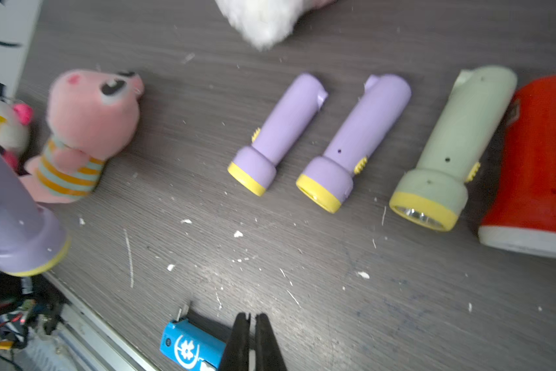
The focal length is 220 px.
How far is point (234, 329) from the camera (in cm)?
8.4
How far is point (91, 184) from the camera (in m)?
0.33
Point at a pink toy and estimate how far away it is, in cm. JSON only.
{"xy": [92, 116], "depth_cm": 26.1}
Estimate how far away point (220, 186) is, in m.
0.27
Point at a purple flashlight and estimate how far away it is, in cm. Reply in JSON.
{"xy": [325, 180], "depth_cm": 18.7}
